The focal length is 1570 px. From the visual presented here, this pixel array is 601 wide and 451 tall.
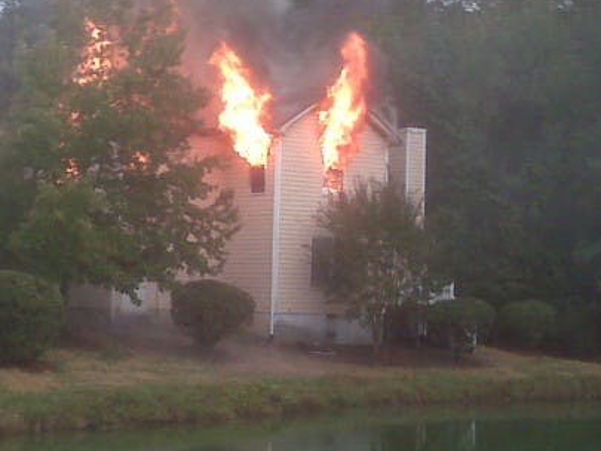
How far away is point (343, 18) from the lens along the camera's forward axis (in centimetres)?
3450

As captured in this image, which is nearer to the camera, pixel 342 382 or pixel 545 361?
pixel 342 382

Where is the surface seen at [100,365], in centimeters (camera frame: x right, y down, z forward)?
(-377, 264, 2949)

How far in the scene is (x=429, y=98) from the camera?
44.7m

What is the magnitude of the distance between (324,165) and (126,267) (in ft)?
23.7

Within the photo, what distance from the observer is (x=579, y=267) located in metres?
42.0

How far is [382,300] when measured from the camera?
3456cm

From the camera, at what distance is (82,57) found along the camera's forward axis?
3233cm

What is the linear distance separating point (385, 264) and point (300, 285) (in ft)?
9.42

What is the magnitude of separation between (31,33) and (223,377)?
19.4 m

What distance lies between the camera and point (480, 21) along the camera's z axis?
1835 inches

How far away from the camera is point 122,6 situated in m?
32.8

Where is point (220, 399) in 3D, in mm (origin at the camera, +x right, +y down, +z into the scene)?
(-1431, 3110, 27997)

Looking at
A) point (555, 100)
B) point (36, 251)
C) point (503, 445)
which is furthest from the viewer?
point (555, 100)

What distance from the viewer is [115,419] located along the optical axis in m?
26.1

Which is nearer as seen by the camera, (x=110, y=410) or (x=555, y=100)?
(x=110, y=410)

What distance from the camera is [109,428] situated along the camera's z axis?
25.9 metres

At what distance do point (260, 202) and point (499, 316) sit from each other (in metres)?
7.60

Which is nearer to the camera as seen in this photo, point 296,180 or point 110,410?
point 110,410

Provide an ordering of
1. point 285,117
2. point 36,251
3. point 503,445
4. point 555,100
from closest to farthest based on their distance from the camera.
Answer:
point 503,445
point 36,251
point 285,117
point 555,100

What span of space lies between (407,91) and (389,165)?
21.2 ft

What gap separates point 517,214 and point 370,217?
8.51m

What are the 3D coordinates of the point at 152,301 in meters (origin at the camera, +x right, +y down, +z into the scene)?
(-3.45, 1.78, 36.45)
